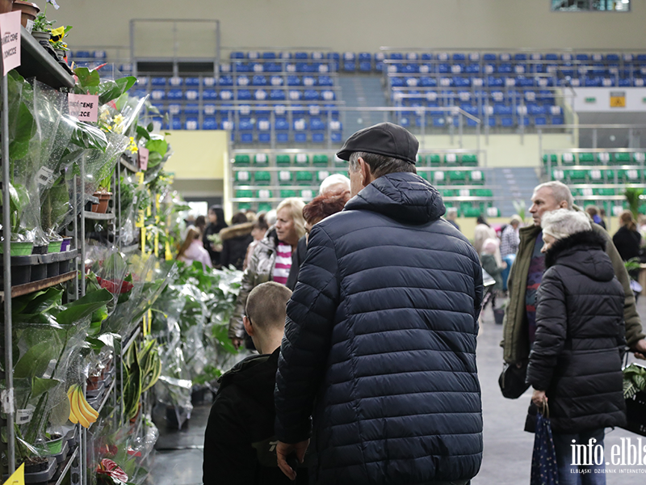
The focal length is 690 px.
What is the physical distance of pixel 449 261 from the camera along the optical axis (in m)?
1.61

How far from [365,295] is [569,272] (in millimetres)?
1358

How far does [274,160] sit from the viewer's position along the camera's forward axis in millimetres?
14317

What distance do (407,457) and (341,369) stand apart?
0.23m

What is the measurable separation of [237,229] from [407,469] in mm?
5527

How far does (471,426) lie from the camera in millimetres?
1558

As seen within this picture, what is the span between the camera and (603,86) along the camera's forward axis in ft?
55.1

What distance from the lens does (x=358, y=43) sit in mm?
18424

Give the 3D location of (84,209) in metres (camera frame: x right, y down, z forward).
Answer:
(-0.71, -0.10, 2.09)

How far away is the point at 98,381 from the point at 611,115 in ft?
55.6

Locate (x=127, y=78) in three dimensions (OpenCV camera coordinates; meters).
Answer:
(-0.70, -0.59, 2.50)

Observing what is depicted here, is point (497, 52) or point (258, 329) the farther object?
point (497, 52)

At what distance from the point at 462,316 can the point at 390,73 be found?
52.0ft

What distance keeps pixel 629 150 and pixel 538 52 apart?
458cm

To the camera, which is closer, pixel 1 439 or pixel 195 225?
pixel 1 439

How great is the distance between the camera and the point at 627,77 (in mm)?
17896

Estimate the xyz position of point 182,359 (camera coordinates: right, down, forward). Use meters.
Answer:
(-0.80, 0.67, 3.98)

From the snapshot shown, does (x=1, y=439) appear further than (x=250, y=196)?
No

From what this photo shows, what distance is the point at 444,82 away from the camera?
1675cm

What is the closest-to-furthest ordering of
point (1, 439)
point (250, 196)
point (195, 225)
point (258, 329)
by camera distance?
point (1, 439) < point (258, 329) < point (195, 225) < point (250, 196)

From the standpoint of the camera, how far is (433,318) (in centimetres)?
156

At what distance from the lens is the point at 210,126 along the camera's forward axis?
1496 centimetres

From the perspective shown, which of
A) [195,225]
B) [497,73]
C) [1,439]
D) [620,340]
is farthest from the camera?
[497,73]
